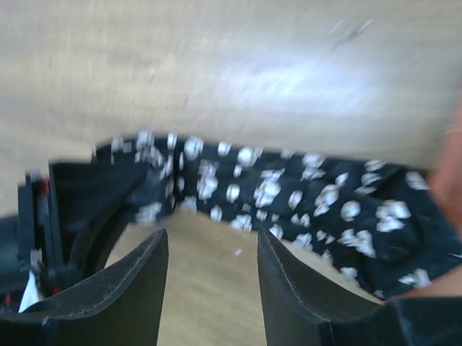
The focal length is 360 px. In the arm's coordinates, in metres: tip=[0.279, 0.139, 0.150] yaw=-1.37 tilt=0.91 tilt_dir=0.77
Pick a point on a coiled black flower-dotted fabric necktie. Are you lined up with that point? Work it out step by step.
Coiled black flower-dotted fabric necktie: at (366, 215)
Where the gripper would land if lowered vertically: (313, 198)
Gap right in the picture: about 0.039 m
Gap up in the picture: about -0.004 m
Picture right, in the arm's axes = (cos(yaw), sin(yaw)) = (cos(-1.37), sin(-1.37)) = (0.199, -0.980)
Picture up, in the arm's axes = (-sin(yaw), cos(yaw)) = (0.980, 0.199)
Move = gap right * picture right + gap up * picture up = 0.039 * (0.199, -0.980) + (-0.004) * (0.980, 0.199) = (0.004, -0.039) m
Goal = tip + move = (0.279, 0.139) + (0.004, -0.039) = (0.283, 0.100) m
Distance to move = sqrt(0.004^2 + (-0.039)^2) = 0.039 m
Lined up (within 0.02 m)? 0.039 >= 0.02, so no
